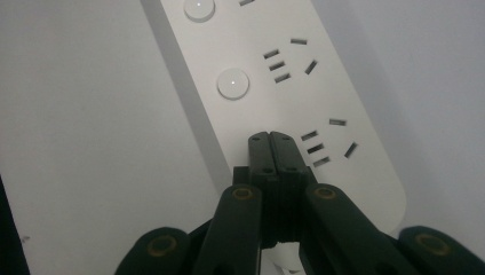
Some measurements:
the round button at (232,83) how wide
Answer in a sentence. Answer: Side to side, the width of the round button at (232,83) is about 1.4 centimetres.
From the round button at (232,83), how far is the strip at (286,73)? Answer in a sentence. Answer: The round button at (232,83) and the strip at (286,73) sit about 2.6 centimetres from each other.
